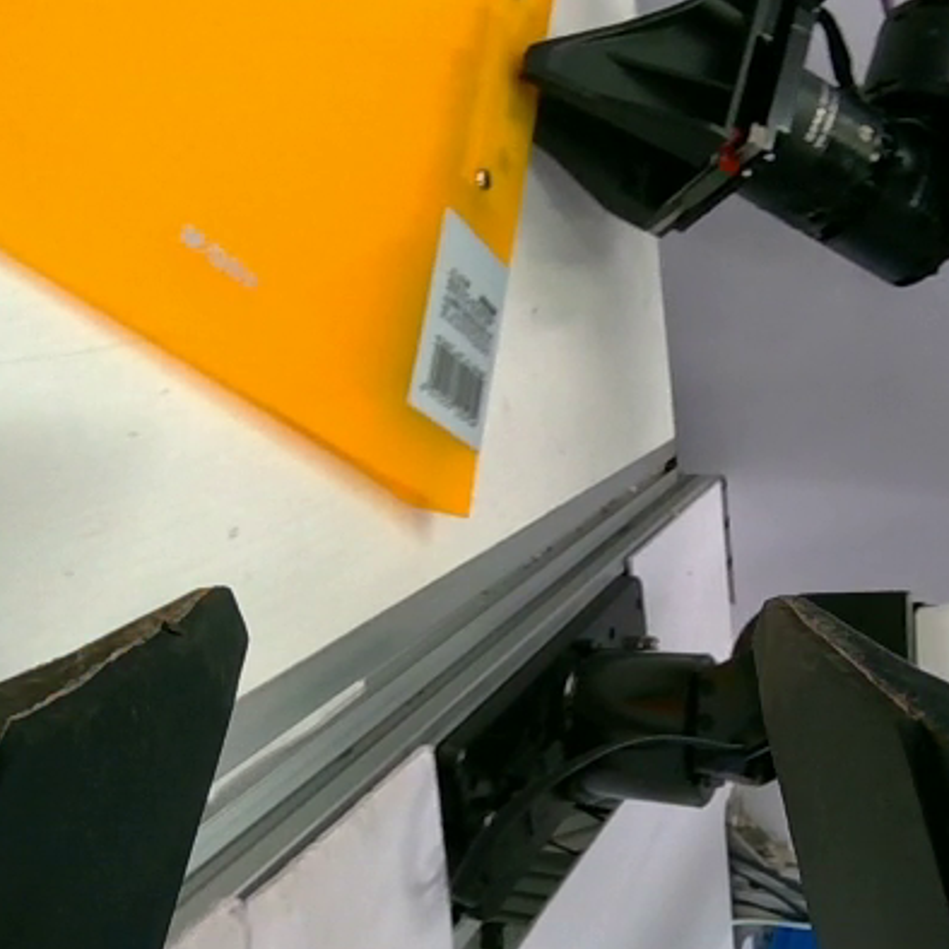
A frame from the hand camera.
**In the direction the gripper is pointing, how far off is the white barcode sticker?**
16.6cm

**Is the white barcode sticker right of the gripper or left of it?**
left

